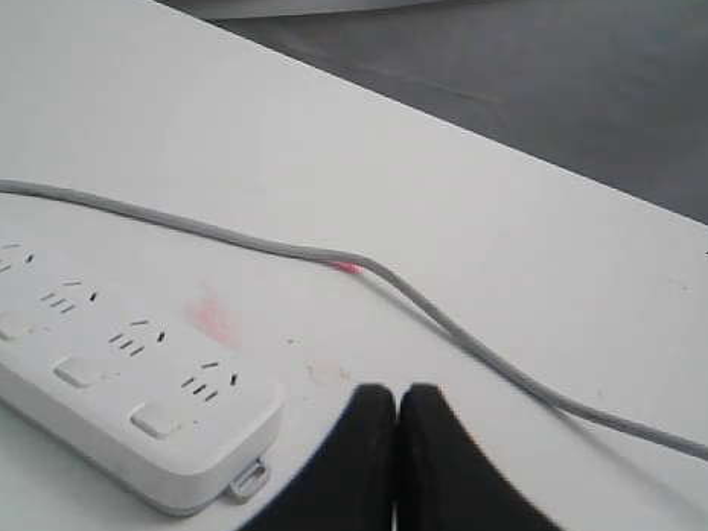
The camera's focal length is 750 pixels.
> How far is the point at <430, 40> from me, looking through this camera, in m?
about 1.199 m
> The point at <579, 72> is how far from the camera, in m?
about 1.136 m
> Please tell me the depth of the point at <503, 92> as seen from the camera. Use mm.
about 1195 mm
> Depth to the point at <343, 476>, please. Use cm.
about 8.6 cm
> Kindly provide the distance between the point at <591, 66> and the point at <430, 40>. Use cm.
about 25.5 cm
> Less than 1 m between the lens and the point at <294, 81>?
yes
